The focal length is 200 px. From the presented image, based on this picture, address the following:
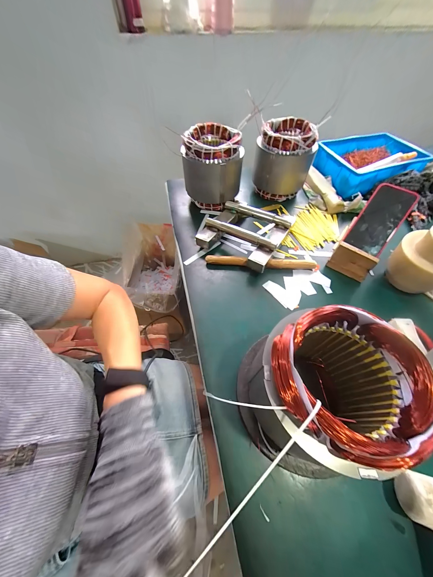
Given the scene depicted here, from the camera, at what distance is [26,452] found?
6.92 inches

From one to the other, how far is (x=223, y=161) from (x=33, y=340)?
1.616 ft

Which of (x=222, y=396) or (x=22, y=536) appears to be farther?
(x=222, y=396)

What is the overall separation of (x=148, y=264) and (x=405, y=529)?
1175mm

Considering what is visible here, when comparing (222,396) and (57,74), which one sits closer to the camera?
(222,396)

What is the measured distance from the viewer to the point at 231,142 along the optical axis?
458 millimetres

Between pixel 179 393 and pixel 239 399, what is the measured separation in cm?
22.2

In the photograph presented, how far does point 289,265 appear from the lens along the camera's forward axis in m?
0.462

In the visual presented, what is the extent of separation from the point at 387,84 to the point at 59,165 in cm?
206.2

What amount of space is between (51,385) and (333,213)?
2.309 feet

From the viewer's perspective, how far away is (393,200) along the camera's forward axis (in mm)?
444

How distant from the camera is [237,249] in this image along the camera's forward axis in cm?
50.5

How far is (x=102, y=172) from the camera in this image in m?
1.442

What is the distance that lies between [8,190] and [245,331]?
2180 millimetres

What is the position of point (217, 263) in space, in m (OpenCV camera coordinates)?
(0.003, -0.058, 0.468)

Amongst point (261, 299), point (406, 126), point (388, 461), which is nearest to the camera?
point (388, 461)

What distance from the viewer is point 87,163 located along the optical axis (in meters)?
1.403

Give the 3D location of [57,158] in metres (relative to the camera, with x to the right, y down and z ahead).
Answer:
(-1.110, -0.908, 1.410)

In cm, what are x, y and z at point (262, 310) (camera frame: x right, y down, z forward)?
(9.4, 4.6, 41.6)

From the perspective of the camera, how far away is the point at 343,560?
23.7 cm

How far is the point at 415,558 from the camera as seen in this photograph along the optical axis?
0.233 metres

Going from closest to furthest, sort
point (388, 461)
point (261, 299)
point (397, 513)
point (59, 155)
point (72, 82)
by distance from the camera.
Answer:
point (388, 461), point (397, 513), point (261, 299), point (72, 82), point (59, 155)

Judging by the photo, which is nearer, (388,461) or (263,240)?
(388,461)
